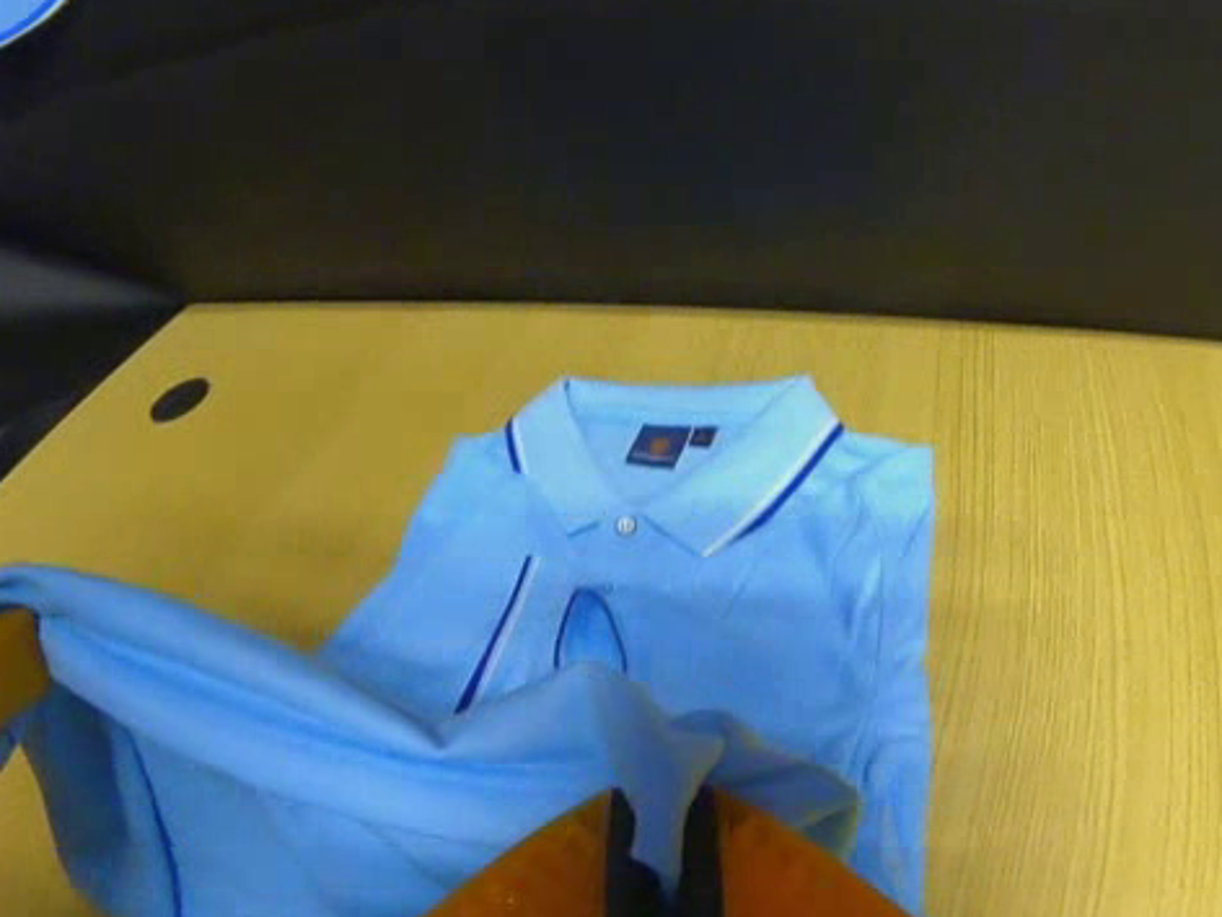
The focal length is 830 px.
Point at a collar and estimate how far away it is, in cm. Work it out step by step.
Position in the image: (770, 415)
Edge pixels: (514, 467), (814, 464)
Size in the image = √((814 − 514)² + (467 − 464)²) = 300 px
Real size ≈ 15.3 cm
Depth = focal length × real size ÷ size in the image = 830 × 15.3 ÷ 300 = 42.3 cm
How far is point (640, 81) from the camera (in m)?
0.36
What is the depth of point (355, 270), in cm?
55.9
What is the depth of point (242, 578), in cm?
40.6
